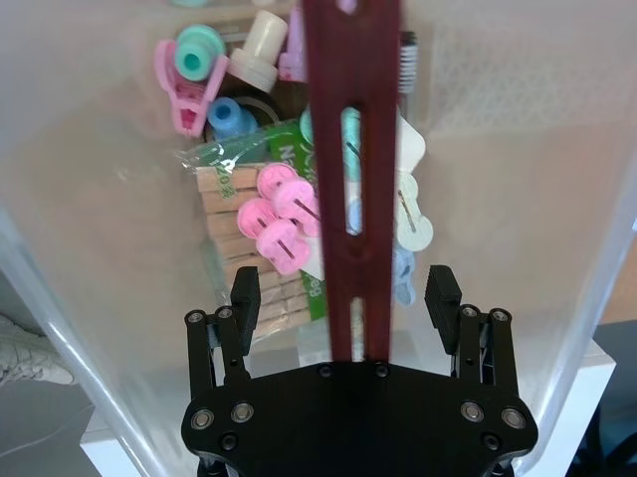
depth to the spot at 530,179:
0.292 metres
range the spot at 543,269 to the spot at 102,19:
0.372 metres
estimated depth of the spot at 543,269:
0.343 metres
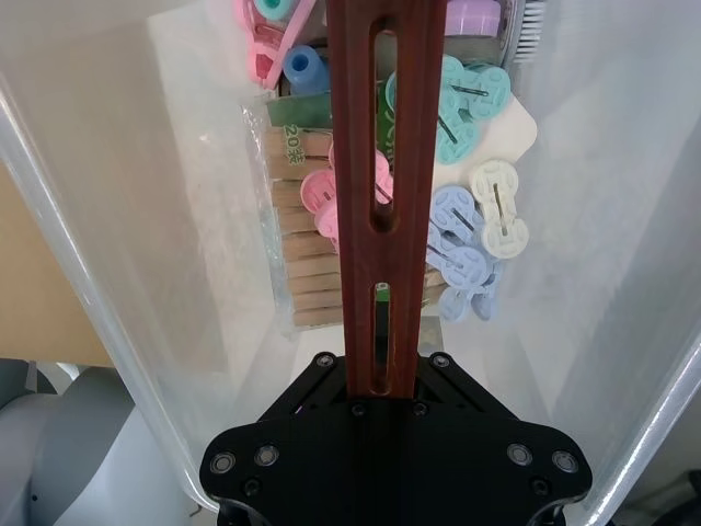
depth to the spot at 124,487:
0.495 metres
range the spot at 671,105 to the spot at 124,487:
0.615 metres
estimated depth of the spot at 526,459:
0.108 metres
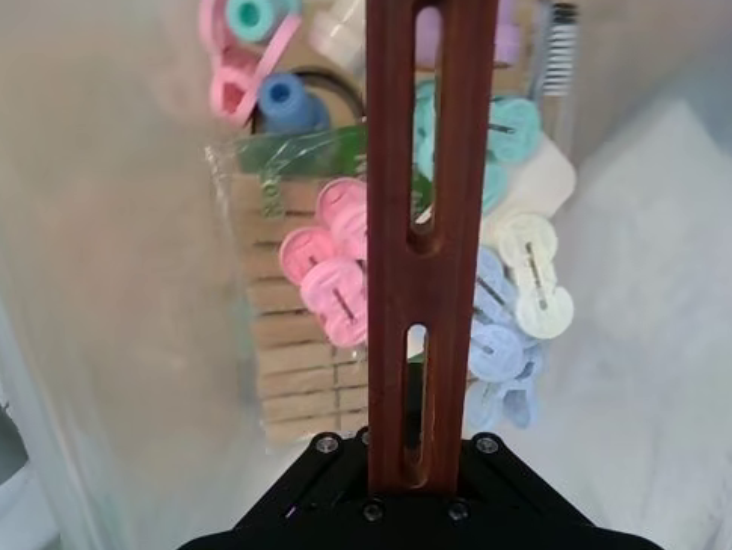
depth to the spot at 504,522:
0.118 metres
range the spot at 547,520 to the spot at 424,534:
0.025 metres
estimated depth of the spot at 547,520:
0.118 metres
